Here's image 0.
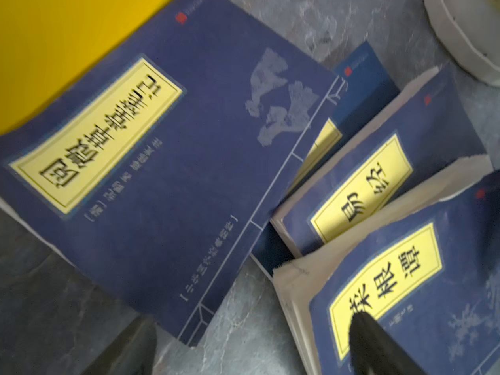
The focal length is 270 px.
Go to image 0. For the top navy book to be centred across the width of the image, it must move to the right.
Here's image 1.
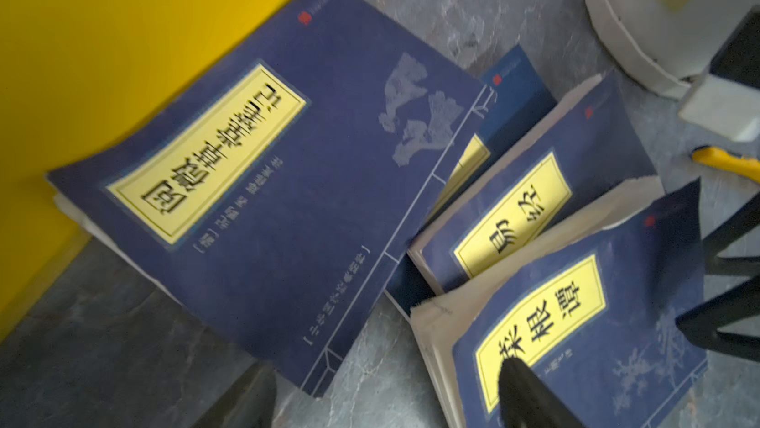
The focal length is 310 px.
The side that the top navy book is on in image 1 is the left.
